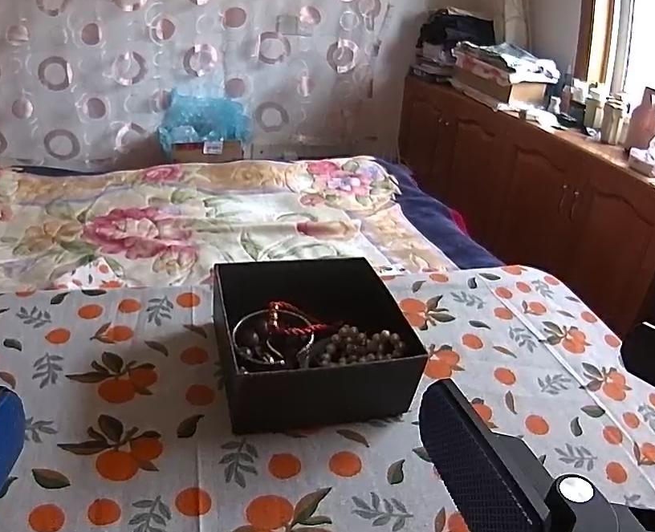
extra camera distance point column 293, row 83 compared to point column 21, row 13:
0.59 meters
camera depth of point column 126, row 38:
1.77 meters
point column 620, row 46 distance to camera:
1.69 meters
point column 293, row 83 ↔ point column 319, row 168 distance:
0.77 meters
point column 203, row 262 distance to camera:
1.02 meters
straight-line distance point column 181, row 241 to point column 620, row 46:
1.94 meters
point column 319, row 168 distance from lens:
1.55 meters
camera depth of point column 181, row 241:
1.09 meters
